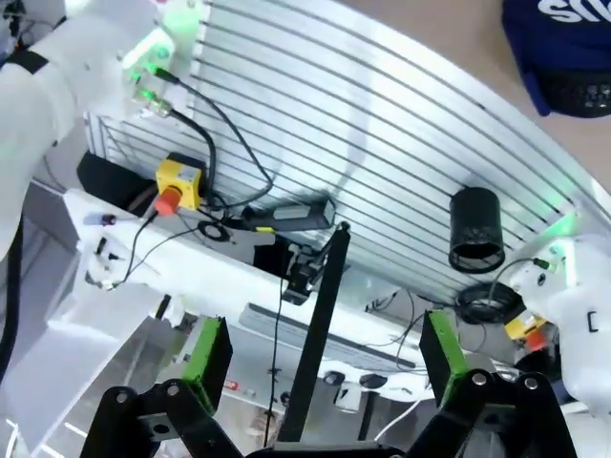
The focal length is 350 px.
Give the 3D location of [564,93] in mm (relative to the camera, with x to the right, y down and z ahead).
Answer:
(139, -76, 139)

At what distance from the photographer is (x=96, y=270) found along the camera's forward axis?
2.438ft

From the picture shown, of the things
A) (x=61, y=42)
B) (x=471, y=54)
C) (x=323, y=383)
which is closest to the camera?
(x=471, y=54)

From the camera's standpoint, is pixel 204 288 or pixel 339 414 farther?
pixel 339 414

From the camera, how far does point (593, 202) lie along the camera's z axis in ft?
1.319

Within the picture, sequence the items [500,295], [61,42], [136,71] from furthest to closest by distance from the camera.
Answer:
[500,295], [136,71], [61,42]

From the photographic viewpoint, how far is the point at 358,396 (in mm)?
1056

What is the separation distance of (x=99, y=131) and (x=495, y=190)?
0.710 m

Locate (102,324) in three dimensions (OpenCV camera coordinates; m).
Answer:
(-0.356, 0.156, 0.524)

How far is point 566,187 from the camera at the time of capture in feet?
1.336

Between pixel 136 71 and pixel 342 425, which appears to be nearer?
pixel 136 71

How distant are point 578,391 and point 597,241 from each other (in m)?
0.249

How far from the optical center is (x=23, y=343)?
177.8cm

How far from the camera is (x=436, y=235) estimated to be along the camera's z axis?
0.572m

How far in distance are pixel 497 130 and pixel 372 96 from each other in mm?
168

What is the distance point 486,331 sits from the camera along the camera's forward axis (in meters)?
0.724

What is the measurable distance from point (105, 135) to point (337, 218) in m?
0.479

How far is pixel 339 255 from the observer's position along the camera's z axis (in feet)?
1.454

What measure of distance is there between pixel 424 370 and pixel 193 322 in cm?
62.3

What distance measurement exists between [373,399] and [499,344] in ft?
1.724

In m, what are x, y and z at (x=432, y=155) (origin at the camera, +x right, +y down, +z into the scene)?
(0.175, -0.111, 0.448)

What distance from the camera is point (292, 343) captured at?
0.820m
